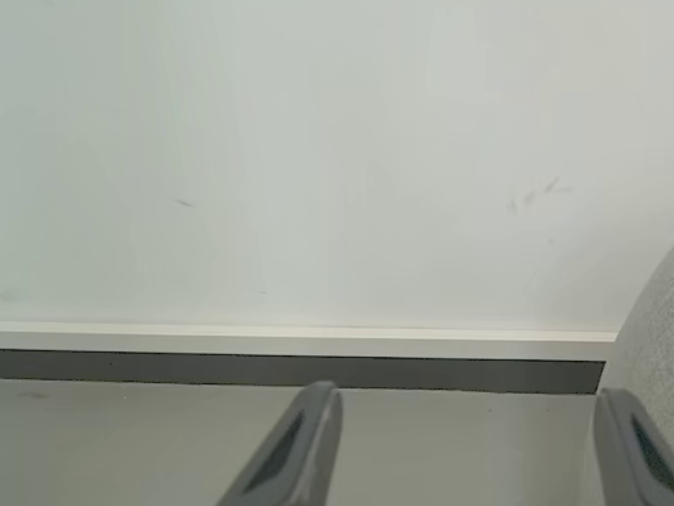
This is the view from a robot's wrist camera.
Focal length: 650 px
Guess how far the white skirting board near (95,338) is from the lens. No need to be exact. Reply in plain English.
=> 67 cm from the camera.
distance camera the spot at (665,478)
No need to be exact. Reply in plain English.
=> Roughly 8 cm from the viewpoint.
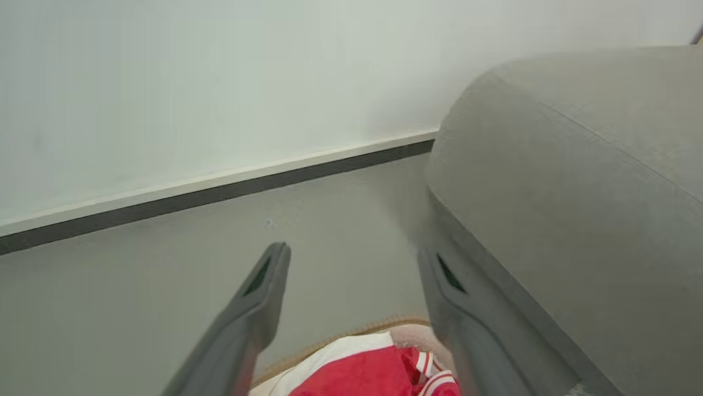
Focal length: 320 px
Guess how far the clothes near (358,395) is from the lens. No need to be exact. Reply in plain English.
=> 30 cm from the camera.
distance camera the spot at (604,395)
No need to be exact. Reply in plain English.
=> Roughly 41 cm from the viewpoint.
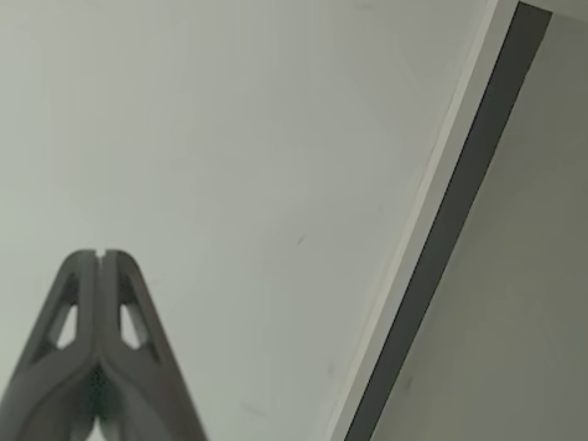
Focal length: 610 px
Guess how far the spot at (393,11) is from the lens. No need to be exact. Reply in plain English.
=> 67 cm from the camera.
distance camera the spot at (230,336)
No need to be exact. Reply in plain English.
=> Roughly 81 cm from the viewpoint.
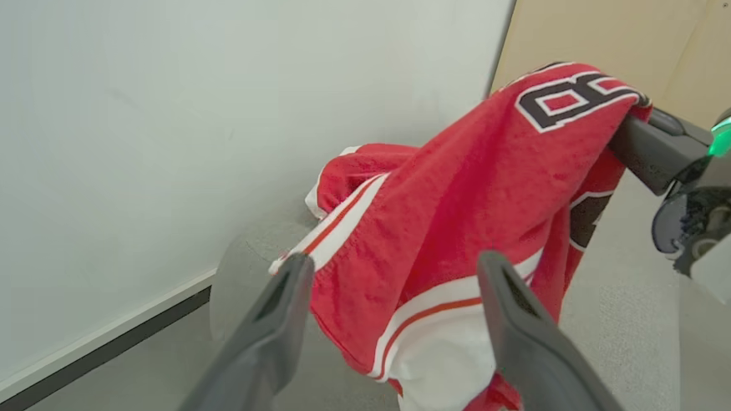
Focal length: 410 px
Guess how far the jersey near (452,231) is from the lens. No need to be exact. Reply in plain English.
=> 21 cm from the camera.
distance camera the spot at (537,399)
No need to be exact. Reply in plain English.
=> Roughly 7 cm from the viewpoint.
